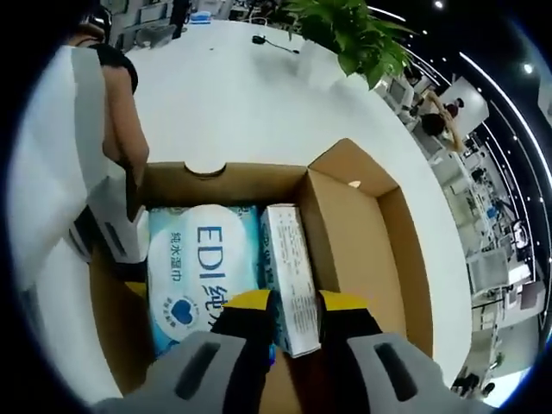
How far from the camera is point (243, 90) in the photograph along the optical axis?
300 millimetres

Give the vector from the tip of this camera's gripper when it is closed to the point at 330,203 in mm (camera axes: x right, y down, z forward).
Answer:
(21, -60, 9)

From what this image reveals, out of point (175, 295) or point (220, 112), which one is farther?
point (220, 112)

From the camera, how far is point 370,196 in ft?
0.716

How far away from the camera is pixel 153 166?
0.090m

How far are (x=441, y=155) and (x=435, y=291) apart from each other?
207.5cm

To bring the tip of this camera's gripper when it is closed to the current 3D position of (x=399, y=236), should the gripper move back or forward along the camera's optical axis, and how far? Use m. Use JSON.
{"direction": "forward", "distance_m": 0.079}

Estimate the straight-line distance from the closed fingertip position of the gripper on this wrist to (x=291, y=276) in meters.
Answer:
0.014

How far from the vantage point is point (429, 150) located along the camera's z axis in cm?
146.8

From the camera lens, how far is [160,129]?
19.6cm

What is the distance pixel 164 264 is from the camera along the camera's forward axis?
0.095 m

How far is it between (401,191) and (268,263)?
7.80 inches

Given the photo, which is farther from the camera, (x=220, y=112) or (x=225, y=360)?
(x=220, y=112)

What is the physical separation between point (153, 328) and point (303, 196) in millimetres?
151

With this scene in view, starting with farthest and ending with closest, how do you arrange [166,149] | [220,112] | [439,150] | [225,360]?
[439,150]
[220,112]
[166,149]
[225,360]

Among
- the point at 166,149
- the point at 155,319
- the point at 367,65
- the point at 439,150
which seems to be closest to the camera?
the point at 155,319

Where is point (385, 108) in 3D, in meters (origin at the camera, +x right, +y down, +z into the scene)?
(0.454, -0.475, 0.662)

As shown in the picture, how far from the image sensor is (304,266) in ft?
0.421

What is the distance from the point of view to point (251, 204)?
0.501 feet

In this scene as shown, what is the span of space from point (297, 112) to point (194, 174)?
11.43 inches

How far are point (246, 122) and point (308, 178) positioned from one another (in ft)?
0.618

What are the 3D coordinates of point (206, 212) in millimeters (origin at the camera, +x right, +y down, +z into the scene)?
(-59, 2, 122)

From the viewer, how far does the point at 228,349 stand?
0.049m

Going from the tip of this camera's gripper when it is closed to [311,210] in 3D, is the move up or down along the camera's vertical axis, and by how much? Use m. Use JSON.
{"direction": "up", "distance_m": 0.055}

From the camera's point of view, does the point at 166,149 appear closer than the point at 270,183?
No

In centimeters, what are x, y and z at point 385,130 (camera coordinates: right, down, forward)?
(31.6, -26.0, 49.5)

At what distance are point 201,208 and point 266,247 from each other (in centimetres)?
5.7
